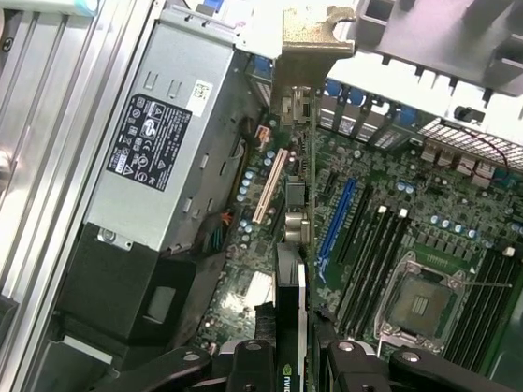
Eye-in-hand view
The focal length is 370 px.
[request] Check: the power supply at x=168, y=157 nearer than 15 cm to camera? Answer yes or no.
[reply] No
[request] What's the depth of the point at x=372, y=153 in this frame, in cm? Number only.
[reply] 40.1
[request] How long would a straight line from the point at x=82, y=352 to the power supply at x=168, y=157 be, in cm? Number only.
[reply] 17.6
